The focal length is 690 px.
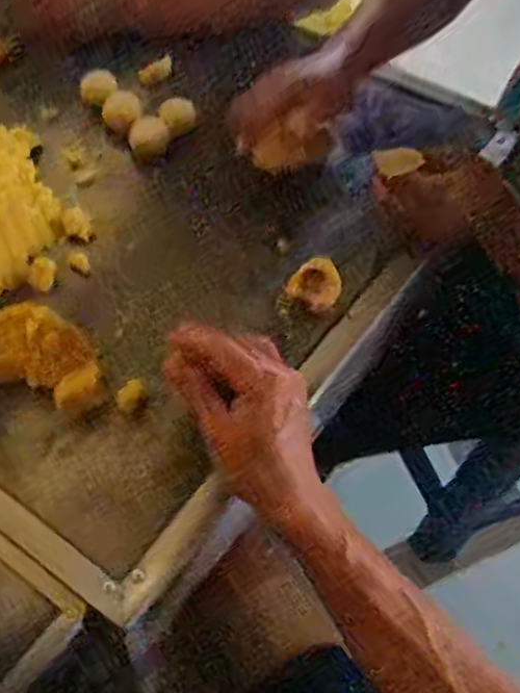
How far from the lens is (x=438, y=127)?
815 mm

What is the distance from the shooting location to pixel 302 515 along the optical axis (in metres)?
0.455

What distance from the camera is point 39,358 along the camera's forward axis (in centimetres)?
51.4

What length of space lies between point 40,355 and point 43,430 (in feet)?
0.192

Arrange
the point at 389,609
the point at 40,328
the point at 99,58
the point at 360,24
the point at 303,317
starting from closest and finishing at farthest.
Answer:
the point at 389,609, the point at 40,328, the point at 303,317, the point at 360,24, the point at 99,58

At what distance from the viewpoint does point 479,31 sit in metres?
0.717

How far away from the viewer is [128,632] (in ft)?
1.406

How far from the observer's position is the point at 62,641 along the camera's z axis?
1.368 feet

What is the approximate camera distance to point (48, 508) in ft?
1.535

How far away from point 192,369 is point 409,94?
0.464 meters

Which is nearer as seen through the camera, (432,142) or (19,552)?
(19,552)

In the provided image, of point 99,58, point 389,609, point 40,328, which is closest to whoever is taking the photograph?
point 389,609

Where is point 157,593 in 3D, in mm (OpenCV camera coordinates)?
(-68, 166, 441)

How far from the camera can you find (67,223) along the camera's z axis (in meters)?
0.614

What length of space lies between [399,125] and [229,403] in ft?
1.594

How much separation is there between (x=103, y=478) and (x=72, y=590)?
0.269 ft

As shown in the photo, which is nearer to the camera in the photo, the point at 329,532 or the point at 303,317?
the point at 329,532

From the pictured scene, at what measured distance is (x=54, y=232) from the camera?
0.612 meters

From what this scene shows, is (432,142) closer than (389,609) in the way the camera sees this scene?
No

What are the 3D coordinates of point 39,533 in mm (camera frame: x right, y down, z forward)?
(-156, 132, 459)

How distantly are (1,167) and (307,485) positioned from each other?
1.295 feet

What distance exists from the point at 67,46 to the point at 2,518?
1.671ft

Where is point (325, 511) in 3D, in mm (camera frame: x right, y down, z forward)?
(42, 111, 457)
